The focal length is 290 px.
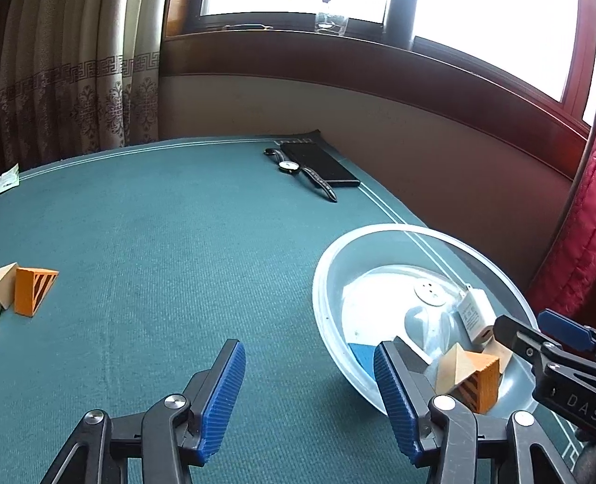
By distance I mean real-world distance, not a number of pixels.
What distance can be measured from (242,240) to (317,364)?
0.485 ft

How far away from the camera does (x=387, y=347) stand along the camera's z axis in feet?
0.336

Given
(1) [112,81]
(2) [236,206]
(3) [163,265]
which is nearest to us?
(3) [163,265]

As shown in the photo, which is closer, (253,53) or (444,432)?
(444,432)

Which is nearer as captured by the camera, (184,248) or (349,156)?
(184,248)

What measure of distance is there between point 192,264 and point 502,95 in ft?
2.023

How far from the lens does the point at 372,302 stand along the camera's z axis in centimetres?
24.2

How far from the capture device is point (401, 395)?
0.248ft

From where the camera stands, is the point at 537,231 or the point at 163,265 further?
the point at 537,231

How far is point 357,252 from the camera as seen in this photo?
0.263m

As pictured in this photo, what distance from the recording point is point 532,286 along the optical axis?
46.5 centimetres

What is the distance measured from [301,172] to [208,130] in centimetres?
37.1

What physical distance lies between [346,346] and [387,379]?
0.077m

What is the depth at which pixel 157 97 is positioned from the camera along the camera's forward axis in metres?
0.627

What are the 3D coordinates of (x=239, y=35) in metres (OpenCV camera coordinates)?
(-0.132, -0.465, 0.514)

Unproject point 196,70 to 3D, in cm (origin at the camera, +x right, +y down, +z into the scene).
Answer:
(-24.8, -42.4, 58.3)

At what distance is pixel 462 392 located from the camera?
0.169m

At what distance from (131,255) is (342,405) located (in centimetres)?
22.9

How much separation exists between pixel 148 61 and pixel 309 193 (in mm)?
583

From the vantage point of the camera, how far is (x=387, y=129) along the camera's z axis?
547mm

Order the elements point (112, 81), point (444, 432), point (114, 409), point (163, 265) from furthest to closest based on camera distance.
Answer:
point (112, 81), point (163, 265), point (114, 409), point (444, 432)

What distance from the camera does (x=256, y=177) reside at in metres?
0.403

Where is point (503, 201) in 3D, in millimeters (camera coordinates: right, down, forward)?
(460, -104, 524)
